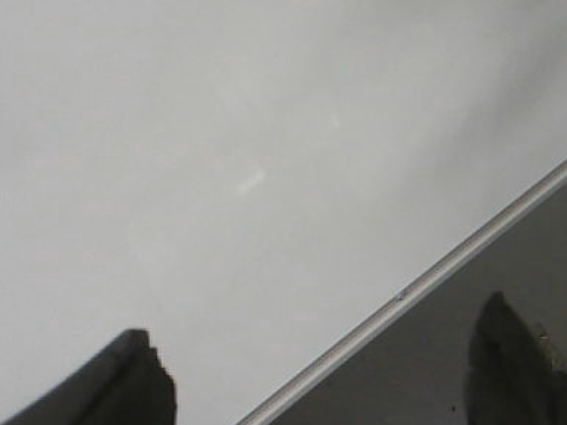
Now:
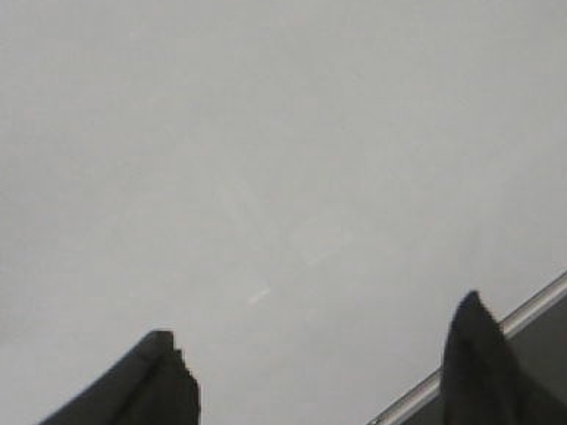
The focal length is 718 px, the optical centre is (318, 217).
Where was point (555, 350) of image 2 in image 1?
[539, 231]
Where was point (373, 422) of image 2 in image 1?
[397, 298]
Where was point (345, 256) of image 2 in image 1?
[376, 131]
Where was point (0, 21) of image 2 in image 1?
out of view
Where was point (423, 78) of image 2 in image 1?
out of view
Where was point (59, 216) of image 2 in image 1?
[91, 89]
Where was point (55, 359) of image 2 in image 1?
[92, 239]
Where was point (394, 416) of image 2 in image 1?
[417, 291]
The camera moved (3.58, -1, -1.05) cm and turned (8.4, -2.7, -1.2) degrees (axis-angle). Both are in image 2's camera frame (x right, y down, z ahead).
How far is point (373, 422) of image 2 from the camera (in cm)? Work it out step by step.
In image 1: (397, 298)
Lens distortion: small
Without the rotation = (397, 298) rotated by (-8.4, 2.7, 1.2) degrees = (431, 410)
Disparity in x = 431 − 373 = 58 px
Pixels from centre = 431 − 318 = 113 px
Depth = (focal length × move right − pixels from centre × move ahead) / disparity = (718 × 3.58 − 113 × (-1.05)) / 58 = (2570.44 − (-118.65)) / 58 = 2689.09 / 58 = 46.4 cm
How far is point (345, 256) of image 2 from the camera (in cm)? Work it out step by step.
In image 1: (376, 131)
Lens distortion: small
Without the rotation = (376, 131) rotated by (-8.4, 2.7, 1.2) degrees = (410, 238)
Disparity in x = 410 − 345 = 65 px
Pixels from centre = 410 − 318 = 92 px
Depth = (focal length × move right − pixels from centre × move ahead) / disparity = (718 × 3.58 − 92 × (-1.05)) / 65 = (2570.44 − (-96.6)) / 65 = 2667.04 / 65 = 41.0 cm
